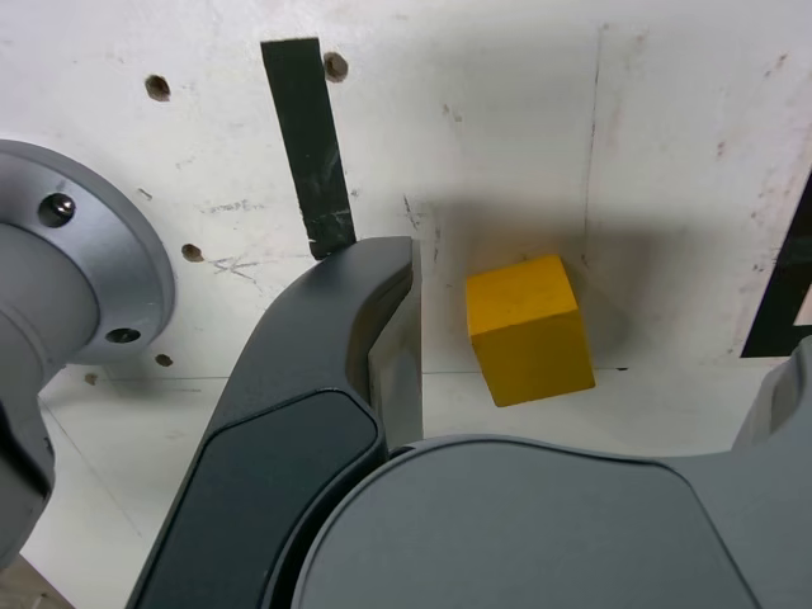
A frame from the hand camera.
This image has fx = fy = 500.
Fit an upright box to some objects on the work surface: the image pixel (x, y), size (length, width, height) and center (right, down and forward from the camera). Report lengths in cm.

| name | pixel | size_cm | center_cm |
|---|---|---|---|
| yellow cube | [527, 333] | [3.8, 3.7, 4.4] | [4.7, 0.7, 19.6] |

